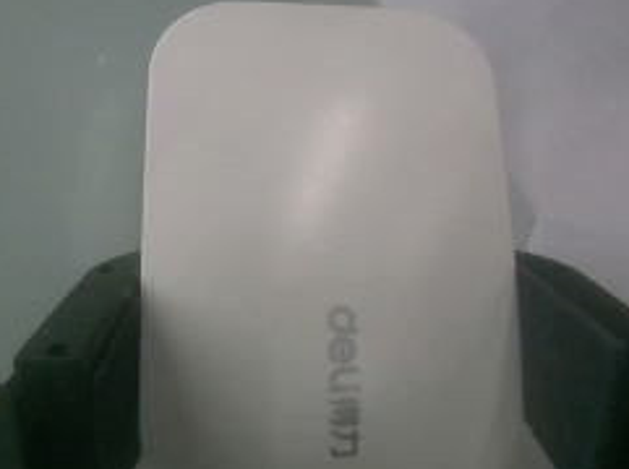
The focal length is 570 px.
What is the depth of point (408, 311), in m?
0.083
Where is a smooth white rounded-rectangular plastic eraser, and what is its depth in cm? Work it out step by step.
Pixel: (330, 371)
Edge pixels: (142, 285), (512, 285)
Size in the image = 512 - 142 = 370 px
Real size ≈ 5.6 cm
Depth = focal length × real size / size in the image = 570 × 5.6 / 370 = 8.6 cm
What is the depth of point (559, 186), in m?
0.204
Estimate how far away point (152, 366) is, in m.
0.080
